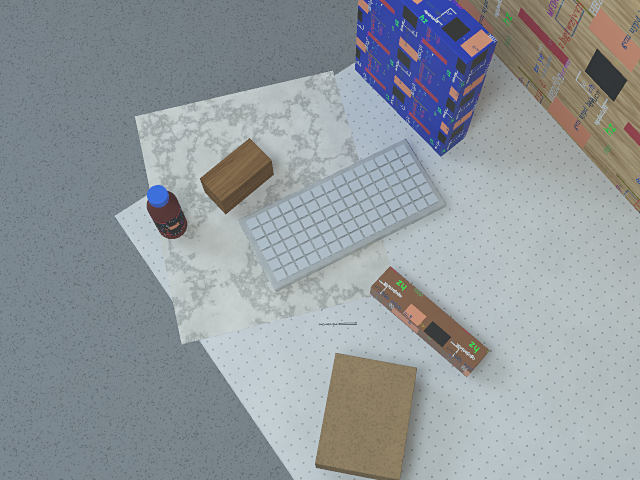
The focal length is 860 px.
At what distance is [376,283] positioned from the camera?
4.178 feet

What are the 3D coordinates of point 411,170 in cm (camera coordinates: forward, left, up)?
(135.9, -14.5, 11.0)

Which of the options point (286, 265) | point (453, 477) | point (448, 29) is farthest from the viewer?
point (286, 265)

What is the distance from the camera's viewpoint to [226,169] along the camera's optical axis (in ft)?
4.33

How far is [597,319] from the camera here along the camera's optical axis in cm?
129.2

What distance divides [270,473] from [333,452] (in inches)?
31.19

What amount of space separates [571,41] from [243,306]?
62.0cm

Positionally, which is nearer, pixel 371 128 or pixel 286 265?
pixel 286 265

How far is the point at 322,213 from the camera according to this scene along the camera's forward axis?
134.0cm

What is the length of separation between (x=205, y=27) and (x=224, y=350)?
1.26 metres

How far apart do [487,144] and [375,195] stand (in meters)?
0.21

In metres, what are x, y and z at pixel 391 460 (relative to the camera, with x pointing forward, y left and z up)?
(1.156, -0.096, -0.298)

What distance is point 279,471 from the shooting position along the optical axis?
1909 mm

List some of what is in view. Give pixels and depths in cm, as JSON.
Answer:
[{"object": "box", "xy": [425, 63], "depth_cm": 121.1}]

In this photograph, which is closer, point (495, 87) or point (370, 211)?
point (370, 211)

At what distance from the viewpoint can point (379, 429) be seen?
3.839 ft

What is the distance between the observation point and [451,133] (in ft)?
4.33

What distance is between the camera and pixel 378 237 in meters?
1.33
